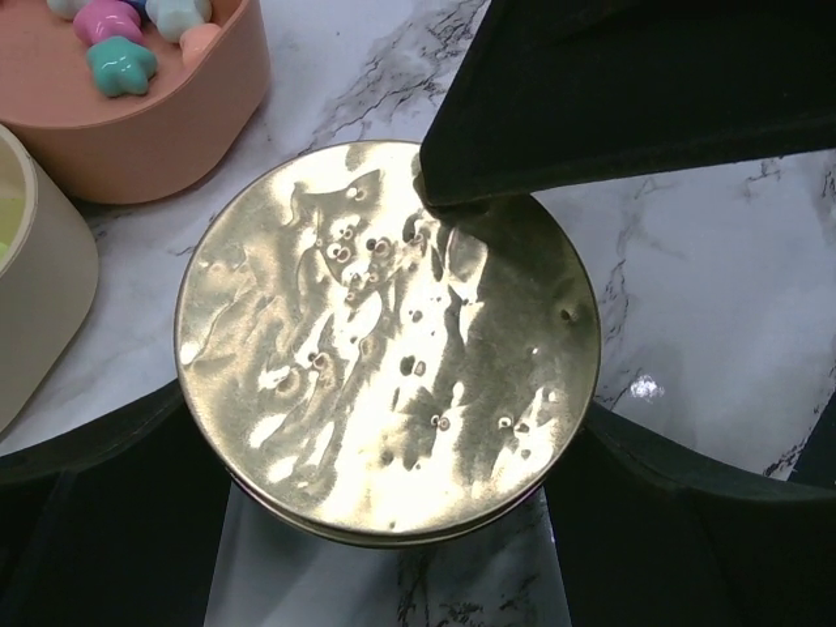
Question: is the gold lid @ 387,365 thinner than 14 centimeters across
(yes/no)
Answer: Yes.

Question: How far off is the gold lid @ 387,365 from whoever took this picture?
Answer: 0.093 meters.

